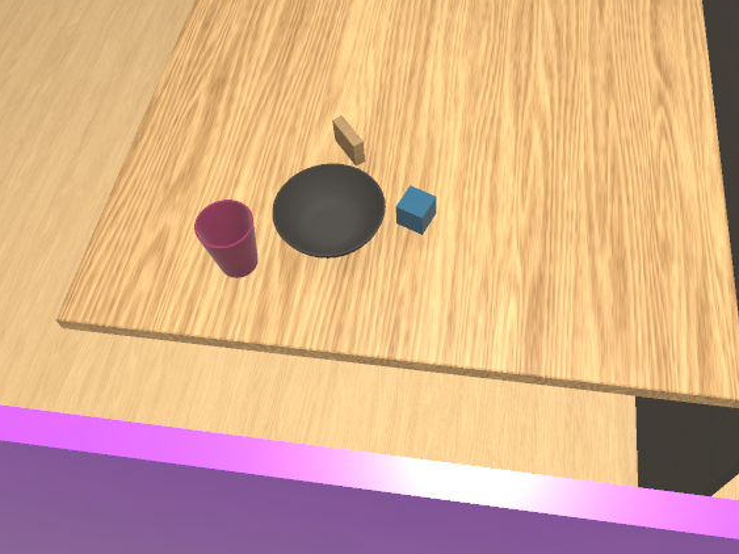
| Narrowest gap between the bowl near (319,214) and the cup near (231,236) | 3 centimetres |
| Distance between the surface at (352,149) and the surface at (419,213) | 16 centimetres |
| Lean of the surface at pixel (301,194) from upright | 38° |
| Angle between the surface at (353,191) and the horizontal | 48° |
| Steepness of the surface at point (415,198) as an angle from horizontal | 0° |
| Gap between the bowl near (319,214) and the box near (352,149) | 4 centimetres |
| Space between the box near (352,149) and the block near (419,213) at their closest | 11 centimetres |
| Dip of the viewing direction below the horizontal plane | 59° |
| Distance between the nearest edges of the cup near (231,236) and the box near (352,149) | 20 centimetres |
